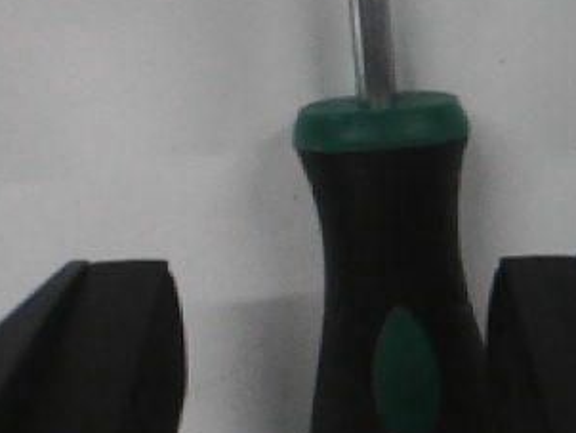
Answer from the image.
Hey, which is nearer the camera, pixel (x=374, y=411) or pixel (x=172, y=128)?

pixel (x=374, y=411)

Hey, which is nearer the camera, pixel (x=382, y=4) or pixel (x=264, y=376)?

pixel (x=382, y=4)

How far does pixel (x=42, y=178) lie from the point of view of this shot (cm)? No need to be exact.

16

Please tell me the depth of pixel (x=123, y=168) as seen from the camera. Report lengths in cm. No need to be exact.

16

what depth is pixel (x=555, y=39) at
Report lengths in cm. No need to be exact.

15

